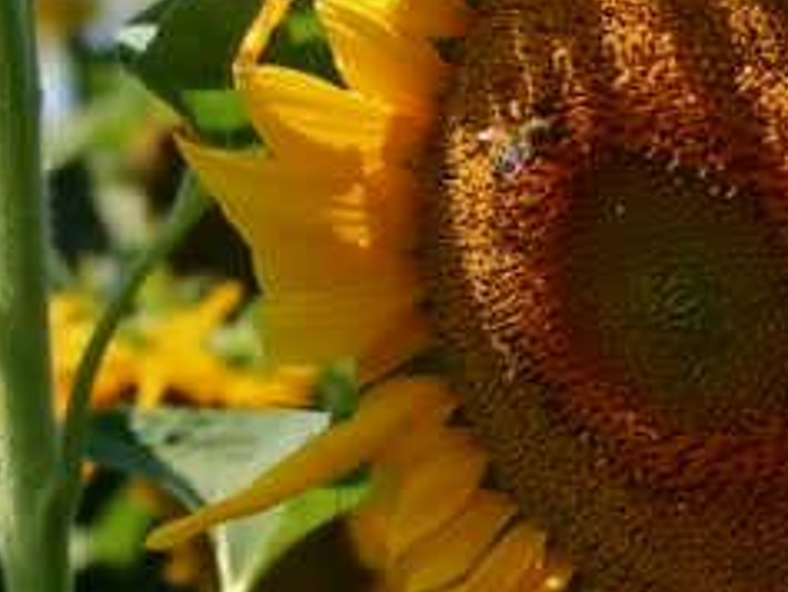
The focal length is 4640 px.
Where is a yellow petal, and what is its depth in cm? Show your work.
Pixel: (324, 453)
Edge pixels: (154, 547), (443, 387)
Apparent size = sqrt((443 - 154)**2 + (547 - 387)**2) = 330 px
Physical size ~ 6.7 cm
Depth = focal length * physical size / apparent size = 4640 * 6.7 / 330 = 94.2 cm
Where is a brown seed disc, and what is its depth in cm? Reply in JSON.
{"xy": [726, 257], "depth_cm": 89.3}
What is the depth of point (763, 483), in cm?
89.2
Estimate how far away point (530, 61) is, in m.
0.91
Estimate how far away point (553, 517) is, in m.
0.93
